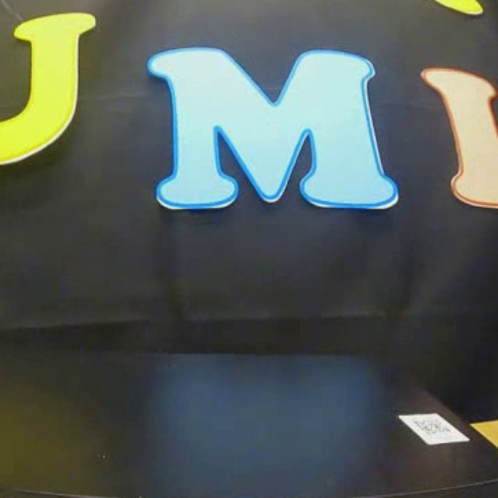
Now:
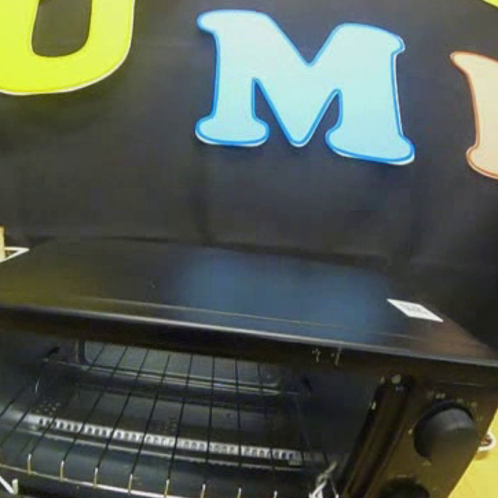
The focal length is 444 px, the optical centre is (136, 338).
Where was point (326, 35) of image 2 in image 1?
[289, 67]
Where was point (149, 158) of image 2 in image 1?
[109, 232]
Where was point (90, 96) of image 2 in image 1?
[39, 165]
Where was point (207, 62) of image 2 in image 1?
[162, 113]
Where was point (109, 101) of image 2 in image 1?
[61, 167]
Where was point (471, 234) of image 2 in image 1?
[464, 273]
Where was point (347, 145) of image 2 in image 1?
[324, 193]
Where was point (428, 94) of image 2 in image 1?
[403, 122]
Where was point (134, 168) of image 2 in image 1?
[92, 244]
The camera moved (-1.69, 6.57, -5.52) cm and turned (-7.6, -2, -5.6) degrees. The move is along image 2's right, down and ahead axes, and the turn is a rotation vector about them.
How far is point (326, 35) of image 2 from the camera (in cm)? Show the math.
In image 1: (289, 67)
Lens distortion: too large to triangulate
Depth by eye ≈ 49.2 cm
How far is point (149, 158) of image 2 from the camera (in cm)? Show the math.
In image 1: (109, 232)
Lens distortion: too large to triangulate
Depth by eye ≈ 60.6 cm
